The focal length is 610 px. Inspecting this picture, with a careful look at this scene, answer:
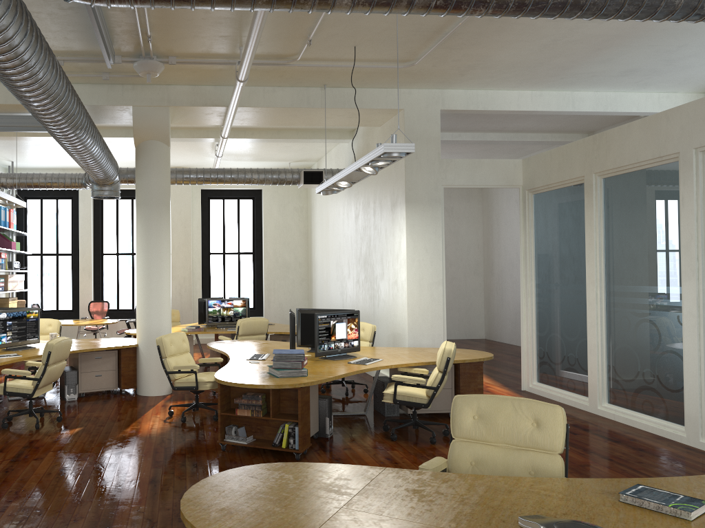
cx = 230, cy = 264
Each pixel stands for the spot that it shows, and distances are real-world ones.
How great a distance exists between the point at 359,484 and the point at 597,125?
432 inches

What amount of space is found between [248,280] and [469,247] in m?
9.55

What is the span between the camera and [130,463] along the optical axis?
5.67 meters

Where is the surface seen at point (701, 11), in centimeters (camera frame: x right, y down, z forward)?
(300, -161, 389)

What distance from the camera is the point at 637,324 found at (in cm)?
687

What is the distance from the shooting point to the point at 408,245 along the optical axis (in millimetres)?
8861

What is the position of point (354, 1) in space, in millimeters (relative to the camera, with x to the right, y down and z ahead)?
(749, -1594, 3696)

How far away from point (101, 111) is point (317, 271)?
24.3 ft

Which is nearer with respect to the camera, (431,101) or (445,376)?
(445,376)

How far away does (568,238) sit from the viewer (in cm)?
808

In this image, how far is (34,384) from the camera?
22.7ft

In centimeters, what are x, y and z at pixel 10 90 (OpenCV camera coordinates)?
(-190, -150, 526)

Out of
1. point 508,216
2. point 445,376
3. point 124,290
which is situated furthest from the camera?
point 124,290

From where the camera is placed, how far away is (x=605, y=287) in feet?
24.2

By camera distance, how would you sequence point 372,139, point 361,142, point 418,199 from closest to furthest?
point 418,199, point 372,139, point 361,142

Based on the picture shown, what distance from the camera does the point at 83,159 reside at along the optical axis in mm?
8325

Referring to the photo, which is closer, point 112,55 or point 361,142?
point 112,55

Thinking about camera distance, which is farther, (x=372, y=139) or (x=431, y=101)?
(x=372, y=139)

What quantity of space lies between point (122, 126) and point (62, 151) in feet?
8.88

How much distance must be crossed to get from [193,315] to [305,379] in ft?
32.2

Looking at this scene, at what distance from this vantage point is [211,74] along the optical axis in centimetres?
820

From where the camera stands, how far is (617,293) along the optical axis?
7.18m

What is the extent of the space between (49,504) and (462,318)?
44.7ft
